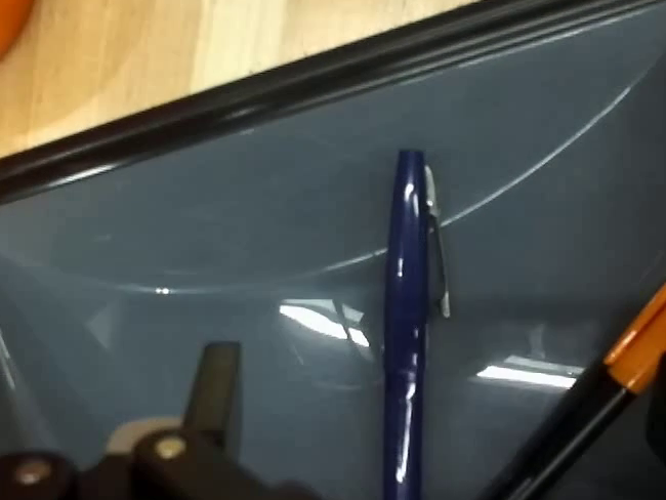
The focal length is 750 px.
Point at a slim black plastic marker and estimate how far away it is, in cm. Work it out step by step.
Location: (589, 417)
Edge pixels: (577, 383), (615, 418)
Apparent span = sqrt((615 - 577)**2 + (418 - 383)**2) = 52 px
Physical span ~ 1.3 cm
Distance = focal length * physical span / apparent span = 750 * 1.3 / 52 = 18.8 cm
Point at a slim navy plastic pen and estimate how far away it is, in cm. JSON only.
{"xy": [406, 301], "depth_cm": 21.2}
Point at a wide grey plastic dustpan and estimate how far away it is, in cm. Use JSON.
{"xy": [230, 228], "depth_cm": 23.0}
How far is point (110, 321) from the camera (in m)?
0.242
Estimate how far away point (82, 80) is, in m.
0.244
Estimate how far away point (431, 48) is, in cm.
21.3
